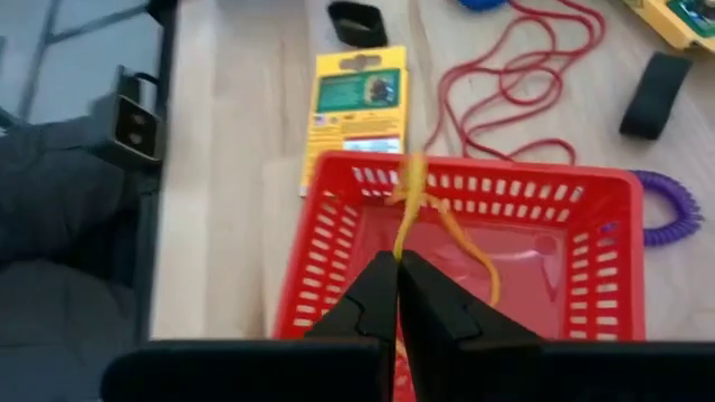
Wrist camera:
Operator: From this vantage point, how far off is the red basket? Use a full sentence.
Robot: The camera is separated from the red basket by 20.0 cm.
Operator: What is the real-world size of the green label @ <355, 91> at its longest? Use a full sentence.
Robot: The longest visible dimension of the green label @ <355, 91> is 6.1 cm.
Operator: how far away is the green label @ <355, 91> from the camera in this shot
Use a full sentence.
Robot: The green label @ <355, 91> sits 26.1 cm from the camera.
